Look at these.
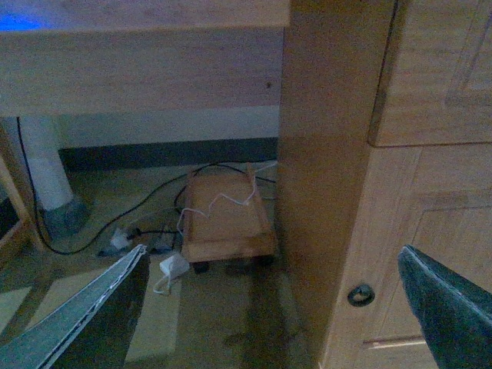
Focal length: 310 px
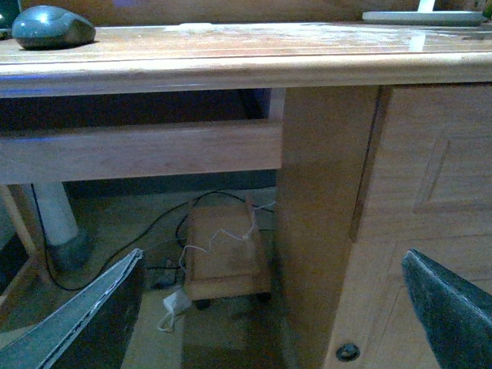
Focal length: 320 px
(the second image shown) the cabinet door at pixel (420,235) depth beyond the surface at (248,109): 94 mm
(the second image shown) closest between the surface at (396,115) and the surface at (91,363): the surface at (91,363)
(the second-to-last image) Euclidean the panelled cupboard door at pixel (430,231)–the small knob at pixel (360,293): 139 mm
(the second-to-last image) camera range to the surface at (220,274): 1017 mm
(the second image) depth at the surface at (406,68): 290 mm
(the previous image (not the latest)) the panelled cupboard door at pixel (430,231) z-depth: 414 mm
